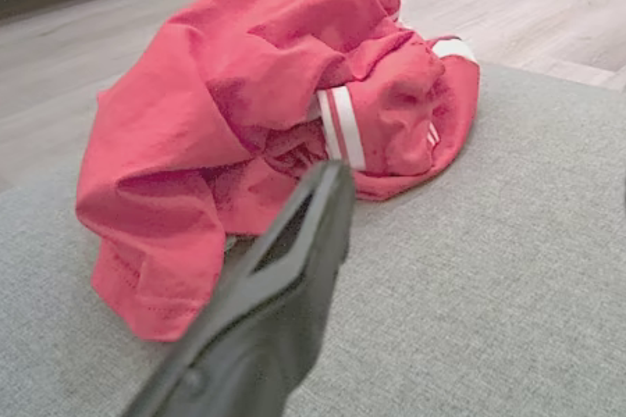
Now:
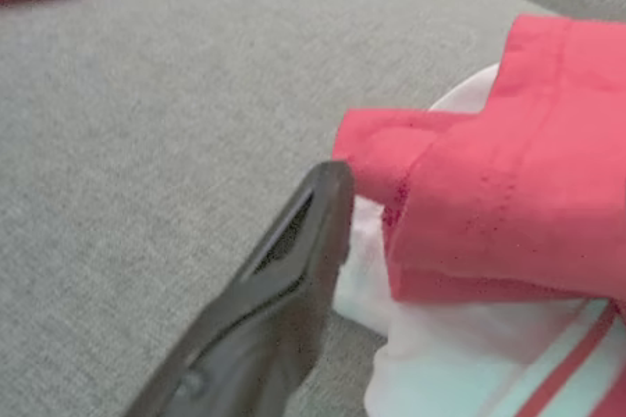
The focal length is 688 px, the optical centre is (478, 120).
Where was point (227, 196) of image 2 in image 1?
[606, 315]
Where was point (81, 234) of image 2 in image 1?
[523, 353]
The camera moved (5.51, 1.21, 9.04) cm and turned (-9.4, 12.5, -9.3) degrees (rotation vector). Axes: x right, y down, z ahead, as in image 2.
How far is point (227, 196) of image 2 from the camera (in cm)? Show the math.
Match in image 1: (606, 315)
Lens distortion: small
With the camera's turn undone = (606, 315) rotated by (9.4, -12.5, 9.3) degrees = (430, 201)
Shift in x = 430 - 227 = 203 px
Pixels from centre = 430 - 478 = -48 px
Depth = (focal length × move right - pixels from centre × move ahead) / shift = (688 × 5.51 - (-48) × 9.04) / 203 = (3790.88 - (-433.92)) / 203 = 4224.8 / 203 = 20.8 cm
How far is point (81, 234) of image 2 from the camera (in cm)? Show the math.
Match in image 1: (523, 353)
Lens distortion: small
With the camera's turn undone = (523, 353) rotated by (9.4, -12.5, 9.3) degrees = (345, 227)
Shift in x = 345 - 81 = 264 px
Pixels from centre = 345 - 478 = -133 px
Depth = (focal length × move right - pixels from centre × move ahead) / shift = (688 × 5.51 - (-133) × 9.04) / 264 = (3790.88 - (-1202.32)) / 264 = 4993.2 / 264 = 18.9 cm
